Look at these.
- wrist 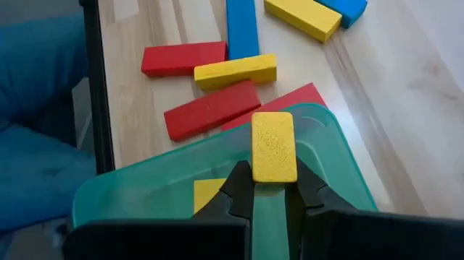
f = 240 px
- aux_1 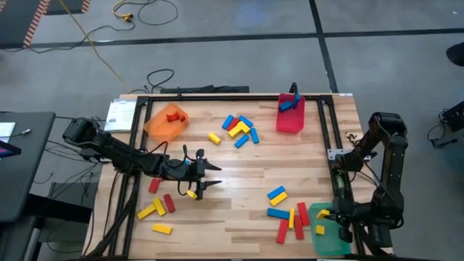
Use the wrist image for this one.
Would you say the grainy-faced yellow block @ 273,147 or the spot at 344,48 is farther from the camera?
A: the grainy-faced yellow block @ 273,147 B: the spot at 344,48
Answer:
B
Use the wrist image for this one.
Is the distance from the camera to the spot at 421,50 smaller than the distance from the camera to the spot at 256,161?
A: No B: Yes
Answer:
A
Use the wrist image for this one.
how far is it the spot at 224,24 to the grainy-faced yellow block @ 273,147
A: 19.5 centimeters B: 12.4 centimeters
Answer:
A
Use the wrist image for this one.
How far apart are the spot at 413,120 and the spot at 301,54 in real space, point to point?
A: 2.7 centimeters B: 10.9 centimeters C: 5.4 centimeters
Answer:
B
